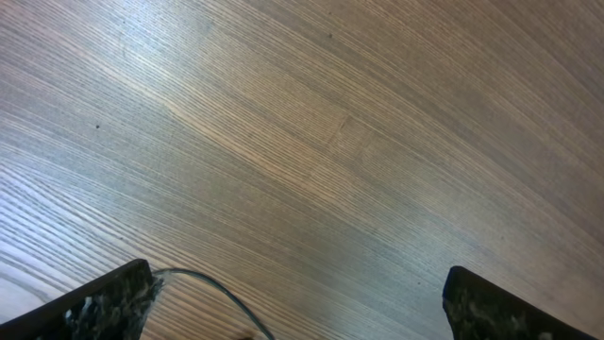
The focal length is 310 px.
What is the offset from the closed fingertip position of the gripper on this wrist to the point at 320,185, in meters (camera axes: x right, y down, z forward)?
(0.020, -0.017, 0.246)

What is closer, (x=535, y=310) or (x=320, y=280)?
(x=535, y=310)

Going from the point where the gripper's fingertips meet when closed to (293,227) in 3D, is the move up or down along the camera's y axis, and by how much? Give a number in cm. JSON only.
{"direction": "down", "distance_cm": 3.0}

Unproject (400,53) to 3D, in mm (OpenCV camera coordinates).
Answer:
(105, -126, 328)

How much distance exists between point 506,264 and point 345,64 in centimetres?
33.0

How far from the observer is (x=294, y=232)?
34.6 cm

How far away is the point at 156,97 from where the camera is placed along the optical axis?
301 millimetres

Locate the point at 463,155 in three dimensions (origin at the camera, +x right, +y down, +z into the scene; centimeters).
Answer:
(19.0, -1.8, 35.9)

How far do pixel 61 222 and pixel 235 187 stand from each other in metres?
0.178

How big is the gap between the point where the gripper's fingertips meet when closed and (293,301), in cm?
29.3

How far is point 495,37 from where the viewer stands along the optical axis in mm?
340

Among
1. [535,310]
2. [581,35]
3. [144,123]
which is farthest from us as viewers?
[581,35]

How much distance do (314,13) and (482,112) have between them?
0.728ft

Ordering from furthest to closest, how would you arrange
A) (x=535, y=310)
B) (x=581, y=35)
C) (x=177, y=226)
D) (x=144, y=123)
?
(x=581, y=35) > (x=177, y=226) > (x=144, y=123) > (x=535, y=310)

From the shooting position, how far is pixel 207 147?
1.038ft

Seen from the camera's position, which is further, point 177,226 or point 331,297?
point 331,297

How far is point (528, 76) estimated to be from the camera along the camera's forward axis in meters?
0.354

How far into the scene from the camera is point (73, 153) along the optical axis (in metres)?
0.299

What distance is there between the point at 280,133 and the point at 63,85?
0.211 metres

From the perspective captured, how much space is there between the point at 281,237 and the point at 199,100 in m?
0.170

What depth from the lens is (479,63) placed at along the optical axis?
0.343m

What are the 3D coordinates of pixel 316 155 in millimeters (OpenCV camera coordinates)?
(15, -17, 334)

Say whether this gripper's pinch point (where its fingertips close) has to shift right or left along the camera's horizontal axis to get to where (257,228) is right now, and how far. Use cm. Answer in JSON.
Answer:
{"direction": "left", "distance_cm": 5.0}

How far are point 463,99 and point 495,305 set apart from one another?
0.328 m

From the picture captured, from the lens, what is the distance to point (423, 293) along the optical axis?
386 millimetres

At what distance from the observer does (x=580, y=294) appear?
42.3cm
